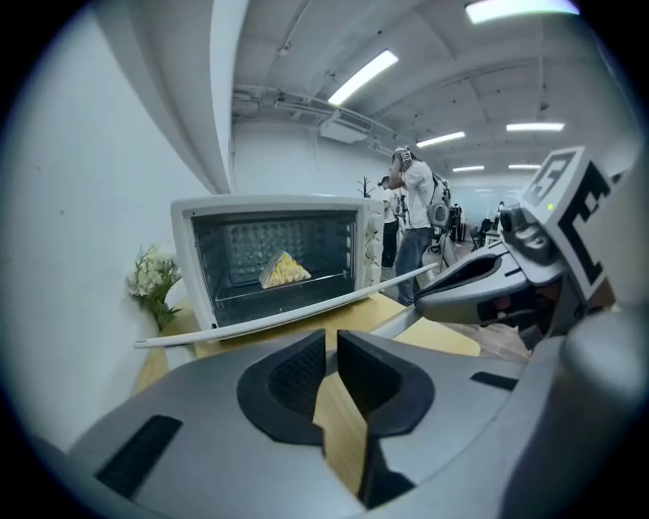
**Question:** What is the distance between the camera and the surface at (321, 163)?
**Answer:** Looks like 306.7 centimetres.

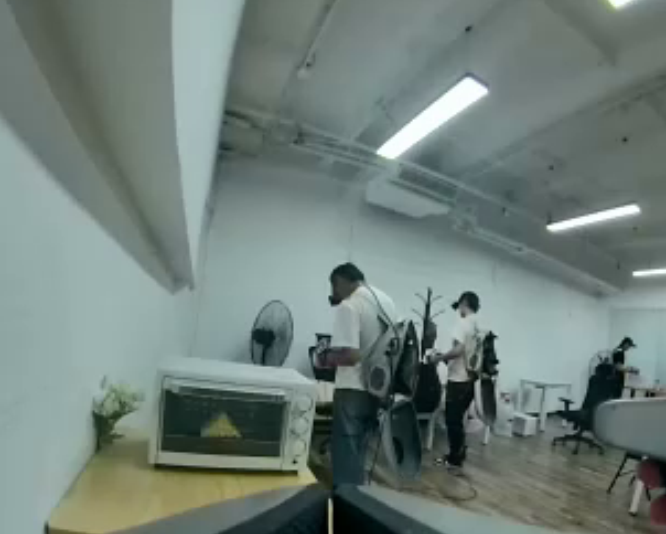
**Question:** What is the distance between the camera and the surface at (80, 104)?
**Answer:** Looks like 44.7 centimetres.

